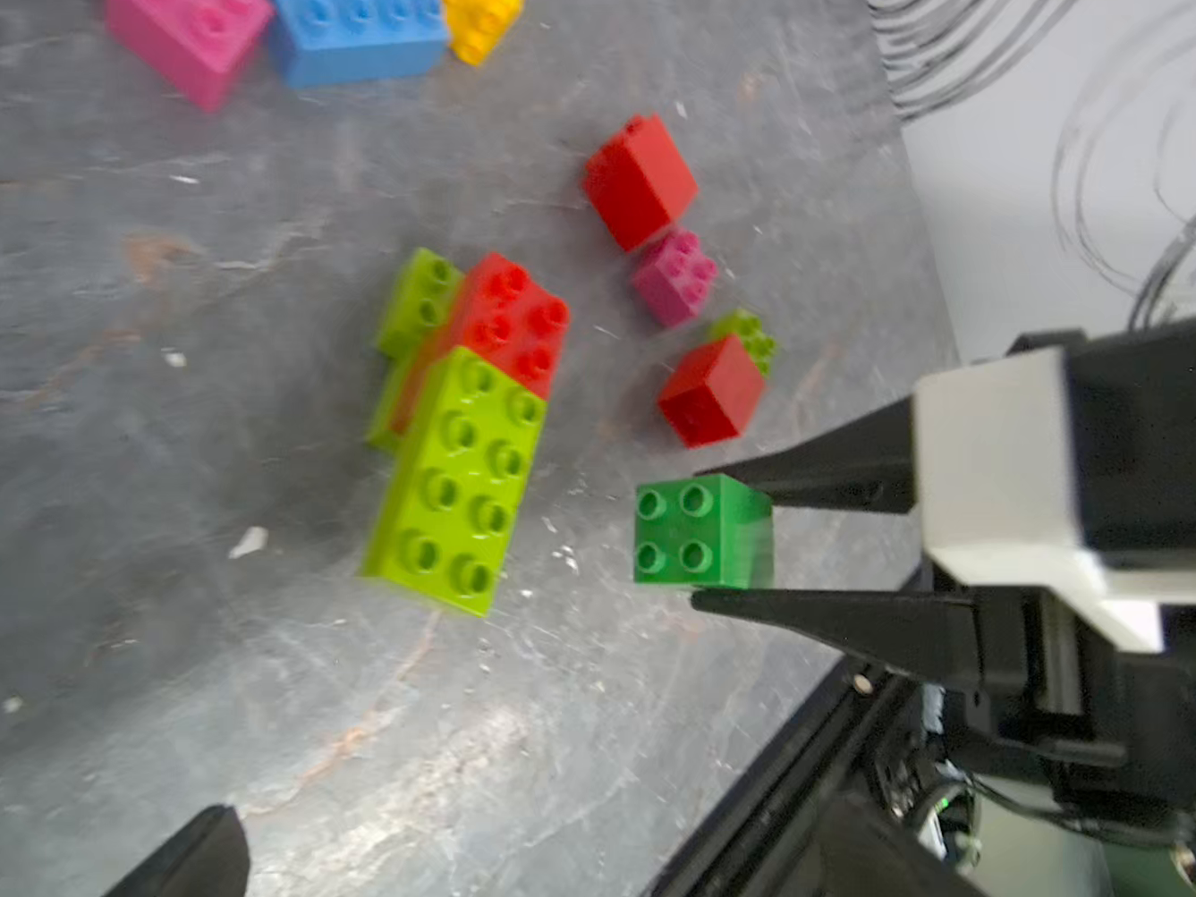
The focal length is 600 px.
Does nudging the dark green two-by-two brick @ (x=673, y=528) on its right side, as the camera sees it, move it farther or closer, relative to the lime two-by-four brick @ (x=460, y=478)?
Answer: Closer.
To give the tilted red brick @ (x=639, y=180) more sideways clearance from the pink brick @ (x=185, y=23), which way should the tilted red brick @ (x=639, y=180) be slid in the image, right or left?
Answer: Right.
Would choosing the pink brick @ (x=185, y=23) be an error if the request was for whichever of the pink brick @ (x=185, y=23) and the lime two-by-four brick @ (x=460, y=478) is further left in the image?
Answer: No.
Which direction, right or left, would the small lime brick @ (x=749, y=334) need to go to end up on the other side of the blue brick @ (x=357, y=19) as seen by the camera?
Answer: Left.
